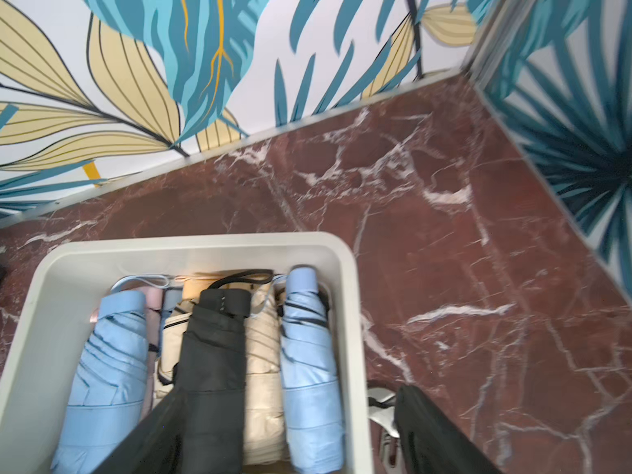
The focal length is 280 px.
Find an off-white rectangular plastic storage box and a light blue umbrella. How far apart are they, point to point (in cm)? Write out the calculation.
Off-white rectangular plastic storage box: pixel (80, 270), depth ≈ 22.9 cm
Light blue umbrella: pixel (309, 372), depth ≈ 21.9 cm
Offset across the image ≈ 20.4 cm
Depth offset = 22.9 − 21.9 = 1.0 cm
Distance = √(offset across the image² + depth offset²) = √(20.4² + 1.0²) = 20.4 cm
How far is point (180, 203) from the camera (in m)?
0.363
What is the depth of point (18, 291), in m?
0.350
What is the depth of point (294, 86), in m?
0.390
